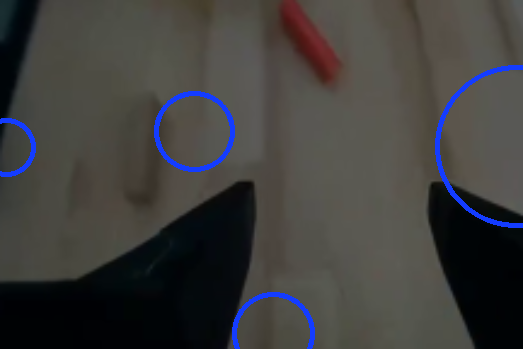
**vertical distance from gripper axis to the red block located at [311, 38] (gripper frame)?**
0.8 centimetres up

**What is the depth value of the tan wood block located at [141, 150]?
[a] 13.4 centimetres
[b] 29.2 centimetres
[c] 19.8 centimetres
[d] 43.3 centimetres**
b

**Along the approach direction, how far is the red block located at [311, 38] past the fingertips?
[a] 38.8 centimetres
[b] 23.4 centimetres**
b

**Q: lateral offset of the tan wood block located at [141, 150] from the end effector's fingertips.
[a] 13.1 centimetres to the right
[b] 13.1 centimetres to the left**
b

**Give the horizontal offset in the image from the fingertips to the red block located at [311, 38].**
0.7 centimetres to the left

